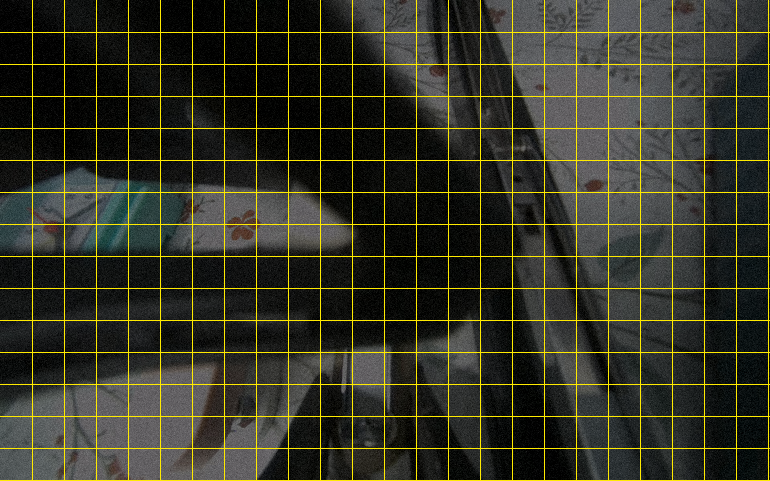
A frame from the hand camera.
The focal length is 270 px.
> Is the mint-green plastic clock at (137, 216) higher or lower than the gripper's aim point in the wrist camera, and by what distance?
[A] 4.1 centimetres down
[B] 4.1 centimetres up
[B] 4.1 centimetres up
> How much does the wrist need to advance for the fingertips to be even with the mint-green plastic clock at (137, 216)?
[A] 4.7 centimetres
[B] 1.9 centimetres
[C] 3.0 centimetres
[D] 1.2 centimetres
[A] 4.7 centimetres
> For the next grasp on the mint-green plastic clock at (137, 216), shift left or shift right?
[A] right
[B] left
[B] left
